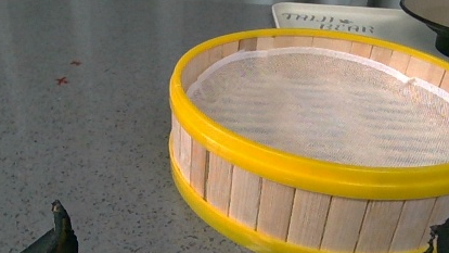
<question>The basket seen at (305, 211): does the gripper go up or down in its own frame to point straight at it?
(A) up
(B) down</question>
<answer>B</answer>
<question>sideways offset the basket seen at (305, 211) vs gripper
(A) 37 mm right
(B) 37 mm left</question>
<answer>A</answer>
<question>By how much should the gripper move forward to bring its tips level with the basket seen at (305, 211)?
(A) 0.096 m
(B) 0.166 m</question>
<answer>A</answer>
